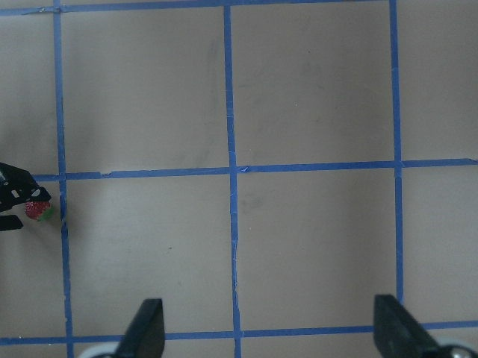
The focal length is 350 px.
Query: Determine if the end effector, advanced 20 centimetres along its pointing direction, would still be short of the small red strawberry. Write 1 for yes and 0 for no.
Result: 1
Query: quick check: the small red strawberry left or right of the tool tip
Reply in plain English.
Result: Relative to the end effector, the small red strawberry falls on the left.
